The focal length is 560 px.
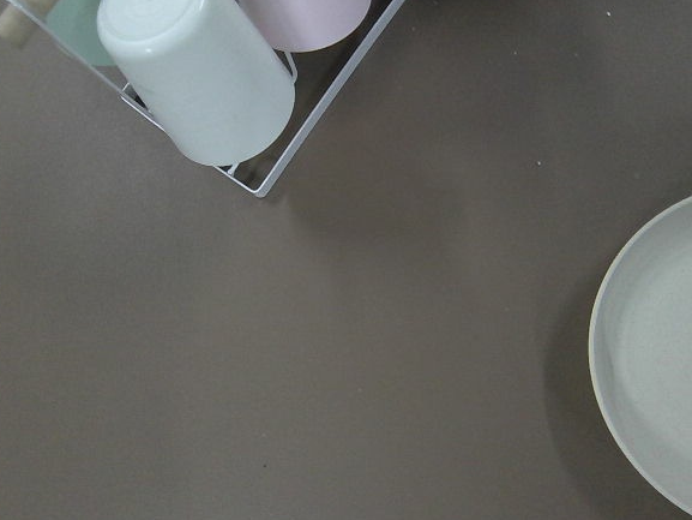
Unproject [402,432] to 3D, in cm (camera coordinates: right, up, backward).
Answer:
(3.6, -11.0, -35.3)

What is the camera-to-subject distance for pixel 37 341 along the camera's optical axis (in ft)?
1.323

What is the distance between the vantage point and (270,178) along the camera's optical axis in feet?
1.253

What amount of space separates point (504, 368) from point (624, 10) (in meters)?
0.248

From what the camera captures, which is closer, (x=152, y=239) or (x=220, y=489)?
(x=220, y=489)

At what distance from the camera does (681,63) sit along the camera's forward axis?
35.8 cm

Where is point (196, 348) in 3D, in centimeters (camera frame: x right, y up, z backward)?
(-10.3, -6.1, -38.3)

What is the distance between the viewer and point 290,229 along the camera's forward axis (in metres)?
0.385

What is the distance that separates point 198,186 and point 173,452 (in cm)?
18.4

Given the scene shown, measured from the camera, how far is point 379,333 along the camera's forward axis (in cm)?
36.4

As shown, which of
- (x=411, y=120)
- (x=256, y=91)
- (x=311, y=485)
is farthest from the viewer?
(x=411, y=120)

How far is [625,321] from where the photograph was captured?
0.338 metres

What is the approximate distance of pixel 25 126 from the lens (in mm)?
431

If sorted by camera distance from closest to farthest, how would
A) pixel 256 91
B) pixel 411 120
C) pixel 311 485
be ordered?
pixel 256 91 < pixel 311 485 < pixel 411 120

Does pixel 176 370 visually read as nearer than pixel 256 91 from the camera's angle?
No

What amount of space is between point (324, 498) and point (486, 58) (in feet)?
1.017

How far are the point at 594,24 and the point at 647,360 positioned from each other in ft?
0.723

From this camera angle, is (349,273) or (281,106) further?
(349,273)

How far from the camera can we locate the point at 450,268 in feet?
1.192

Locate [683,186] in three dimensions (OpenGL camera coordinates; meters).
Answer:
(0.211, 0.046, -0.348)

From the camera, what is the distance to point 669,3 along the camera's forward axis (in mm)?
365

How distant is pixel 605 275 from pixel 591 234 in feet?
0.088

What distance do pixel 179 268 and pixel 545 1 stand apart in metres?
0.310
